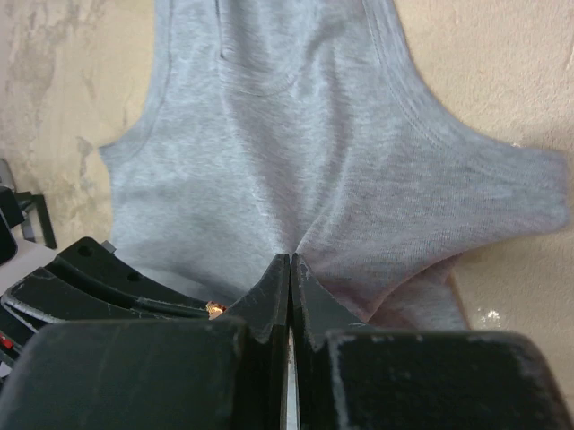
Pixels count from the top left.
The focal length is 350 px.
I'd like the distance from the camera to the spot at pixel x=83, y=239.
0.199 m
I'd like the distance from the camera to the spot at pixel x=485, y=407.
0.029 m
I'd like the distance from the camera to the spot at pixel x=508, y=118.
0.146 m
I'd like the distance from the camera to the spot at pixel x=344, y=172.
0.184 m
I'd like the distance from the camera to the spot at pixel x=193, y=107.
0.251 m
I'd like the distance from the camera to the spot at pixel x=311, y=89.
0.193 m
